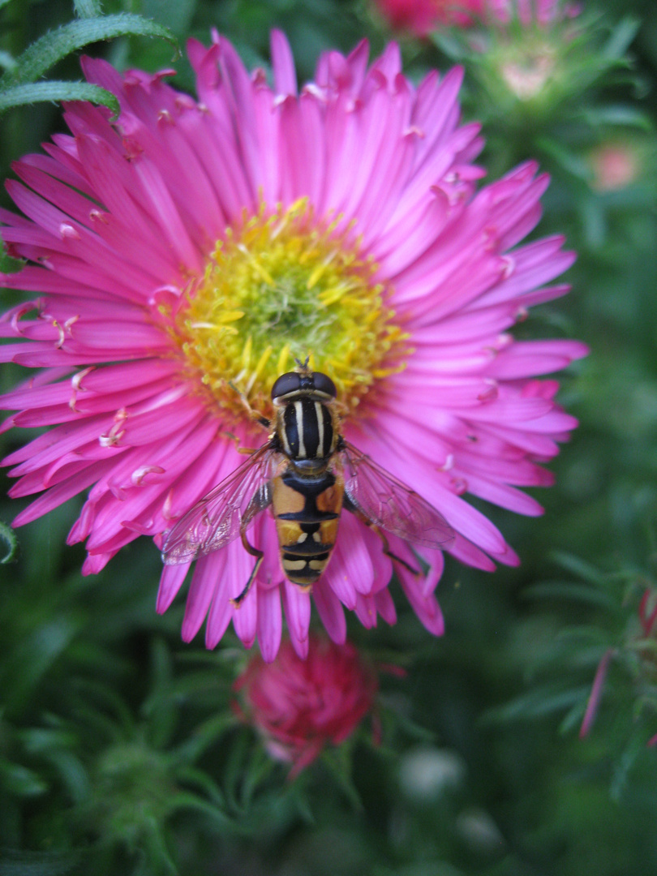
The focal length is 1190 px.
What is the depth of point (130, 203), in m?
0.070
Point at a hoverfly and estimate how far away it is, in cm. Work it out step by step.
Position in the image: (304, 491)
Opposite edges: (167, 533), (409, 488)
Apparent size = sqrt((409 - 167)^2 + (533 - 488)^2) = 246 px
Physical size: about 1.4 cm
Depth = focal length * physical size / apparent size = 1190 * 1.4 / 246 = 6.8 cm
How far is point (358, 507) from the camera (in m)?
0.070
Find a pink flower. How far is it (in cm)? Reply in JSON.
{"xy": [307, 698], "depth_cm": 7.5}
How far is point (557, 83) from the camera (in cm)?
8.8
